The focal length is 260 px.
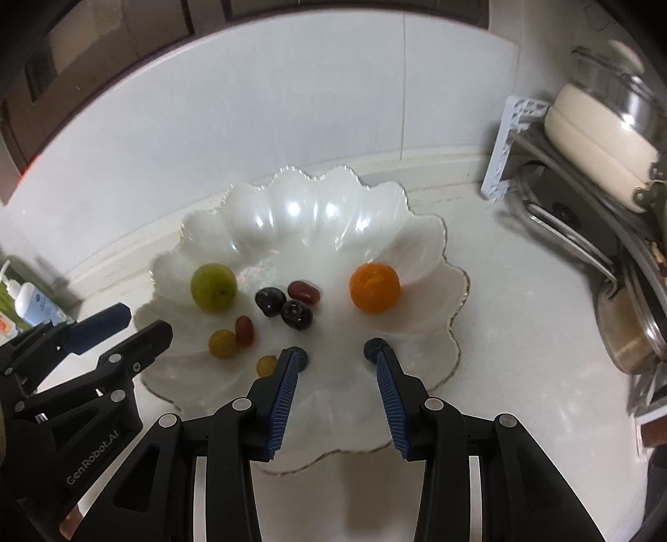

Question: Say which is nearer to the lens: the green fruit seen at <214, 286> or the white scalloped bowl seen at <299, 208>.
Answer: The green fruit is nearer.

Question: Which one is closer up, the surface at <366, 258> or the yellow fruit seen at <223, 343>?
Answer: Pretty sure it's the yellow fruit seen at <223, 343>.

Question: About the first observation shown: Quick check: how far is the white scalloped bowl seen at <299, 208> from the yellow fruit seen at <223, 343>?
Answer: Around 164 mm.

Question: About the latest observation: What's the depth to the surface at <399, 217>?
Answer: 235 mm or so.

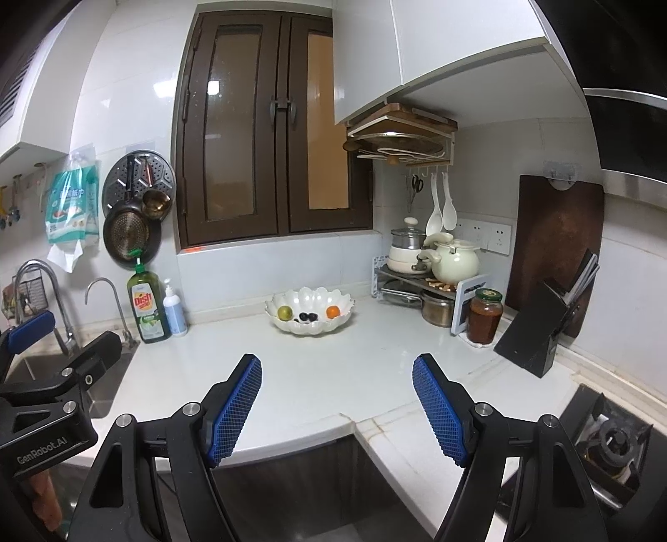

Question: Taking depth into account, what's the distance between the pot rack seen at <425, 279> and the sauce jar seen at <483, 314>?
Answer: It's about 247 mm.

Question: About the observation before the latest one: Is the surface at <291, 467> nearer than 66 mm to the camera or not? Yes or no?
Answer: No

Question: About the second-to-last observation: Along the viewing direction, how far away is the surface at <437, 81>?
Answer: I'd estimate 213 mm.

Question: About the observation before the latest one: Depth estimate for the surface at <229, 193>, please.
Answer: 259 mm from the camera.

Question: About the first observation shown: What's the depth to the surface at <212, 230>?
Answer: Somewhere near 258 mm.

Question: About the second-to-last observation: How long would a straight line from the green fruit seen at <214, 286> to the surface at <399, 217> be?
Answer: I'd say 186 mm.

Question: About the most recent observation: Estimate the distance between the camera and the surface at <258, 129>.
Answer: Depth: 766 mm.

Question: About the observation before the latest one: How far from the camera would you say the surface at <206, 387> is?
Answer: Roughly 185 mm from the viewpoint.

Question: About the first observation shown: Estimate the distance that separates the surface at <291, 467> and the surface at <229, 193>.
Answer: Somewhere around 268 mm.

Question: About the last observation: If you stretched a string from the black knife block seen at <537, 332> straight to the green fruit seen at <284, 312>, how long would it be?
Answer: It comes to 730 mm.

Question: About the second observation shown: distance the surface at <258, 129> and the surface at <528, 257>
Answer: About 970 mm apart.

